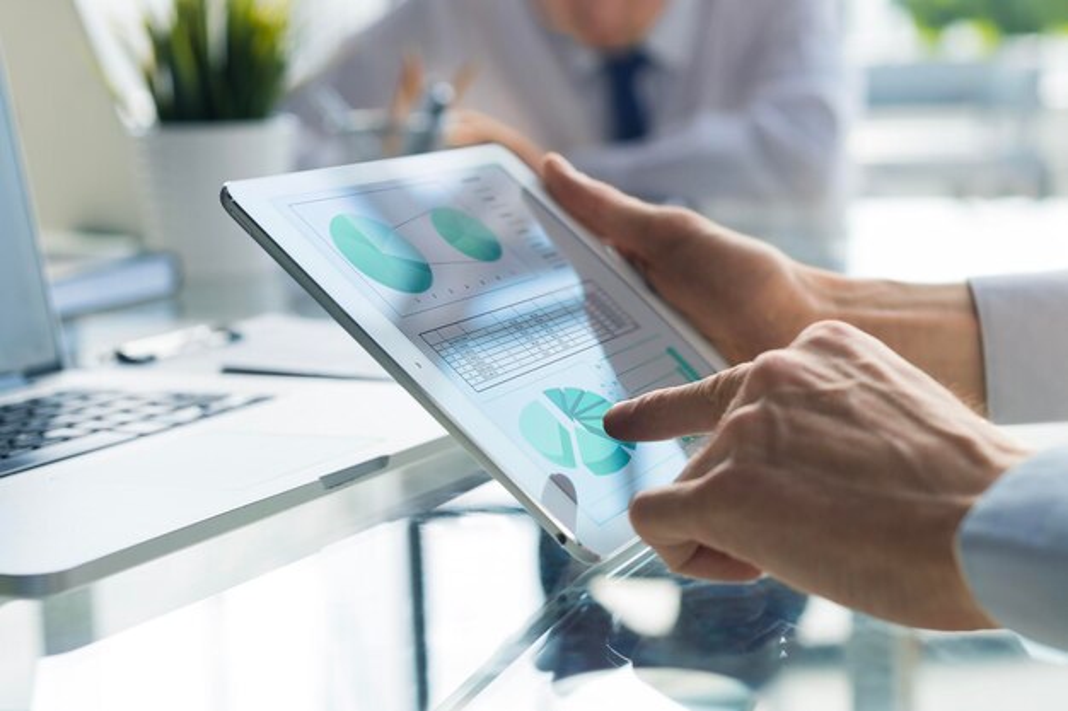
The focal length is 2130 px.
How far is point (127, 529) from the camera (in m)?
0.92
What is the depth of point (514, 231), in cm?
105.2
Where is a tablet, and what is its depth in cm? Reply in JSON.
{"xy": [492, 321], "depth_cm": 96.9}
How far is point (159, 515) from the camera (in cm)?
93.1
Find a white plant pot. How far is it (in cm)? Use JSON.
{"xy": [198, 186], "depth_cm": 169.7}
